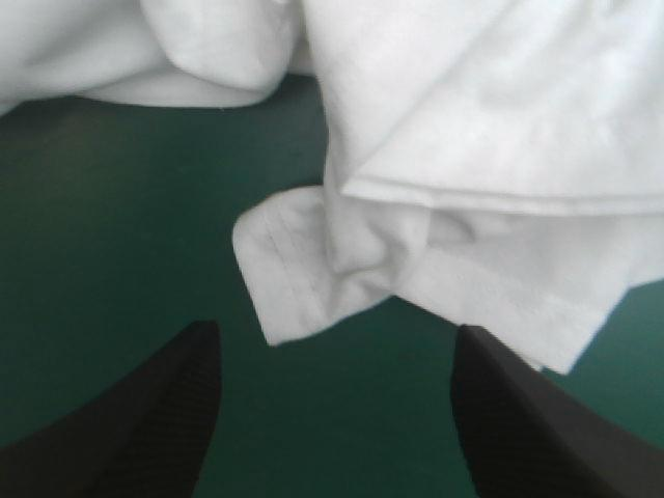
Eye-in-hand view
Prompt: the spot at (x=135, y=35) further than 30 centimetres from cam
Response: nope

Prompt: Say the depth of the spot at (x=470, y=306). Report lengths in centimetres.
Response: Estimated at 18.2 centimetres.

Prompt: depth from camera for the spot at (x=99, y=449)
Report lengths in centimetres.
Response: Estimated at 6.9 centimetres.

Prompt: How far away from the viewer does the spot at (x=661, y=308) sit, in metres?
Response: 0.174 metres from the camera.

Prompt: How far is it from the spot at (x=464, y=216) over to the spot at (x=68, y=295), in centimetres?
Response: Close to 15.2 centimetres.

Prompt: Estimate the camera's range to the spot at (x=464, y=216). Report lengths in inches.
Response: The spot at (x=464, y=216) sits about 6.6 inches away.

